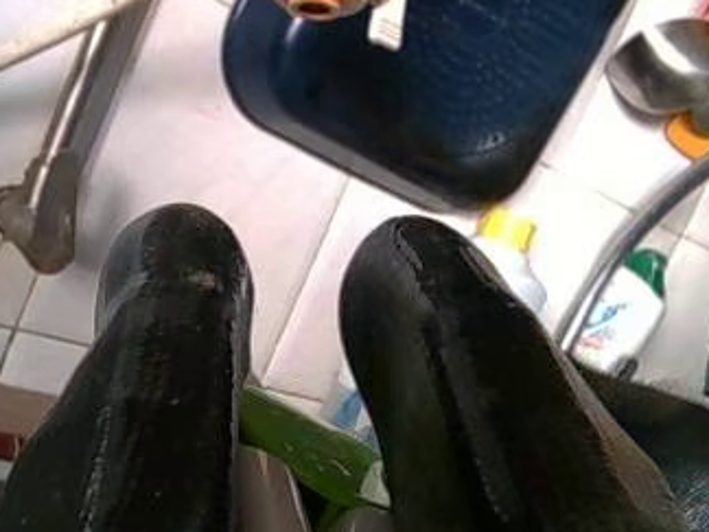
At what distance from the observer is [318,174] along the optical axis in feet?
2.011

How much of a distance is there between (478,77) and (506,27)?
3.7 cm

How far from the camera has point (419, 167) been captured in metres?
0.623

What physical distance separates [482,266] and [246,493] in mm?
32

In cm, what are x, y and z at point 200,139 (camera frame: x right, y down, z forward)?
(-9.8, -8.0, 54.8)

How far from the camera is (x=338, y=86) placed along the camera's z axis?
55.2cm

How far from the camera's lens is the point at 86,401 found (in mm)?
66

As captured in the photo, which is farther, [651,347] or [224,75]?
[651,347]

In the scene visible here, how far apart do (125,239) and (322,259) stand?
543 millimetres

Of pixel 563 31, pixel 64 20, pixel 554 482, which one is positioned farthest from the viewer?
pixel 563 31

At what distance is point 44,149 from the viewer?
0.466 meters

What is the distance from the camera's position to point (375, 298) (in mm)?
93

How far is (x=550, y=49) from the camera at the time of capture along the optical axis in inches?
23.86

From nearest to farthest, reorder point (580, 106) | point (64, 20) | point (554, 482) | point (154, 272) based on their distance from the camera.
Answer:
point (554, 482), point (154, 272), point (64, 20), point (580, 106)

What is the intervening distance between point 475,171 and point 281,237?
0.150 metres

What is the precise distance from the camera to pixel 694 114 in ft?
2.380

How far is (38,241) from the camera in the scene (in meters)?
0.439

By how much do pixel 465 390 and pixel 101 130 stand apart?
473mm

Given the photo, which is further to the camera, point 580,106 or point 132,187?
point 580,106

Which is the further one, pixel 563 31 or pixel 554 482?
pixel 563 31

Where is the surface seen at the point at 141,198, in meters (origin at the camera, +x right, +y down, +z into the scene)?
(-0.133, -0.042, 0.535)

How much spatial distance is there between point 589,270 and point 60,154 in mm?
489

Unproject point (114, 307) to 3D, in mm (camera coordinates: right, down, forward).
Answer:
(-22, 4, 81)
